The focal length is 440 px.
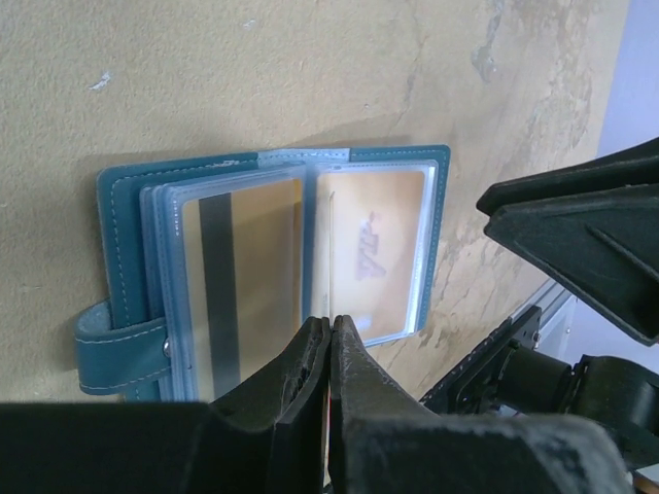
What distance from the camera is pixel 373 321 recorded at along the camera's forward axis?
217 mm

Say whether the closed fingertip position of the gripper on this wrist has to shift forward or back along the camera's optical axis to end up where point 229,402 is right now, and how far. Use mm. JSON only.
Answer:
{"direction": "back", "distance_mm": 72}

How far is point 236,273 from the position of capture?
15.8 centimetres

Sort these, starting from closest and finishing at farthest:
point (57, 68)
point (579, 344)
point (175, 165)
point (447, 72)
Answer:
point (57, 68), point (175, 165), point (447, 72), point (579, 344)

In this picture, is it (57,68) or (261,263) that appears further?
(261,263)

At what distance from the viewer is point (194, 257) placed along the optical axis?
0.471 feet

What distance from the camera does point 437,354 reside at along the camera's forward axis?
0.34 metres

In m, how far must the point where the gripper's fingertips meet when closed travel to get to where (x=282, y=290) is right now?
0.04

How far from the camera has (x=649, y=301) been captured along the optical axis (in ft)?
0.55

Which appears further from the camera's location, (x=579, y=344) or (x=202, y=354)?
(x=579, y=344)

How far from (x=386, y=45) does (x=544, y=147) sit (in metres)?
0.26

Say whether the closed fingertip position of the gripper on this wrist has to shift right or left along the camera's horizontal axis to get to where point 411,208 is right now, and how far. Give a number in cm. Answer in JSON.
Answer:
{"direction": "right", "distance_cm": 3.7}

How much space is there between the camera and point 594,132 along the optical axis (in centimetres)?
51.6

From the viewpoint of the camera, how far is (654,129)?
0.52 metres

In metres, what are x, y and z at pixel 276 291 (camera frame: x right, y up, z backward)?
(-0.021, -0.018, -0.176)

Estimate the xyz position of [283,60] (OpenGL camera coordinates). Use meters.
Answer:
(-0.017, 0.070, -0.168)

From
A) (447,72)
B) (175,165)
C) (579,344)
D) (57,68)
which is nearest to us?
(57,68)

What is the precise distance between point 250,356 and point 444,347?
0.22m

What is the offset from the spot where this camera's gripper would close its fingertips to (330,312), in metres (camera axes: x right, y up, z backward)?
(0.000, -0.003, -0.054)

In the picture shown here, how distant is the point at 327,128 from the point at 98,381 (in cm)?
12.9

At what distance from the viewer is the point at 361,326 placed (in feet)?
0.71

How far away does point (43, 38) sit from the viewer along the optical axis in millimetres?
114

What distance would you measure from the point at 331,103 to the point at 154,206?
0.09 meters

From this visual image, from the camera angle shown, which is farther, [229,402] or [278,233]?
[278,233]

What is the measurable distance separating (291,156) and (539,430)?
156 mm

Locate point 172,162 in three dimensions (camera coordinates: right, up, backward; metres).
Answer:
(-0.049, 0.027, -0.142)

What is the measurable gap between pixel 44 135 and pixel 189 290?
59 mm
